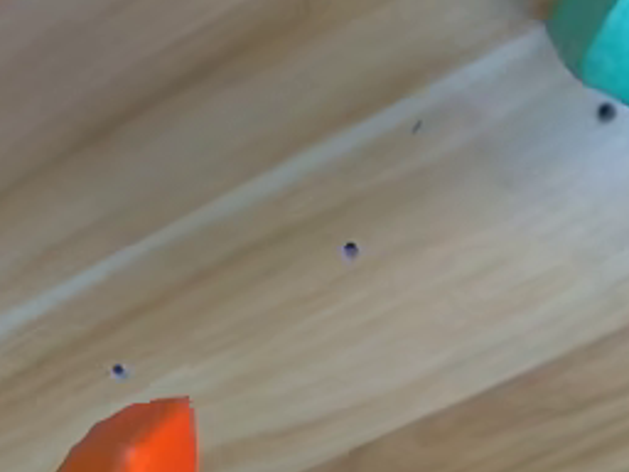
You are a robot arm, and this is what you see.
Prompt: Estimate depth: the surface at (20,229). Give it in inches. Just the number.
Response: 9.4

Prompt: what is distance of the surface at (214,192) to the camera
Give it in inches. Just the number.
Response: 9.1

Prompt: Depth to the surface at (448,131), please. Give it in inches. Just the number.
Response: 8.7

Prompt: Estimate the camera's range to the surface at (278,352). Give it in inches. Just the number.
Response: 9.8

